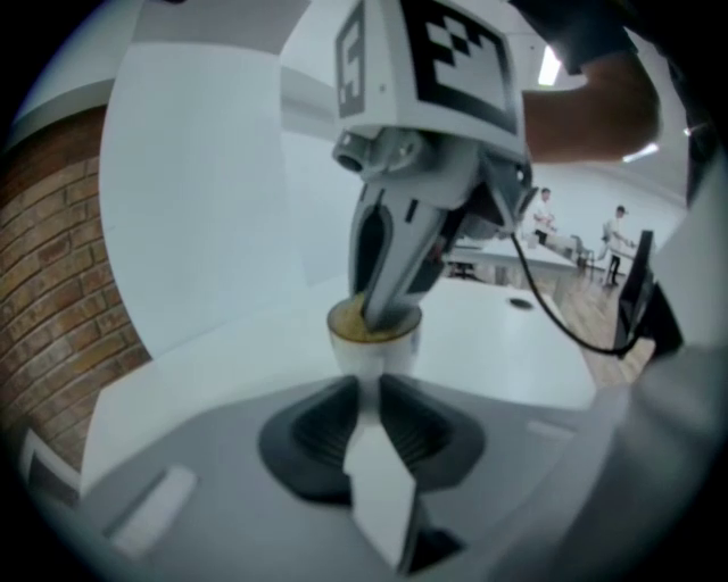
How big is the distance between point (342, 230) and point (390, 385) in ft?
2.397

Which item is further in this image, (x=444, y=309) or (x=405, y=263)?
(x=444, y=309)

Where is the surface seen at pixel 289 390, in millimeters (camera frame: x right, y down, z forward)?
(-85, 113, 167)

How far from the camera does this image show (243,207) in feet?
0.987

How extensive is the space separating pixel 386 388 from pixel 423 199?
10.3 centimetres

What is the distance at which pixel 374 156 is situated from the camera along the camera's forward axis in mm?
102

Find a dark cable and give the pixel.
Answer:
(569,330)

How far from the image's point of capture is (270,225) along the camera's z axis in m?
0.356

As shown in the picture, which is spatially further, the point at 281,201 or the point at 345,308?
the point at 281,201

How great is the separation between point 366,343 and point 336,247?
26.23 inches

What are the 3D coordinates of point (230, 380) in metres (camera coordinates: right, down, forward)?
(-0.178, 0.120, 0.176)

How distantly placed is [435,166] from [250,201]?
1.277ft

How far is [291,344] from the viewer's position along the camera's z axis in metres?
0.245

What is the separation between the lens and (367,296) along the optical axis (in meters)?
0.126

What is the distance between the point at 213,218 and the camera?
0.258m

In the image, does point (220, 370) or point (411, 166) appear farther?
point (220, 370)

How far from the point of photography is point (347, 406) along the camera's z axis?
2.89 inches

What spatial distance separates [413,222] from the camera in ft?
0.318
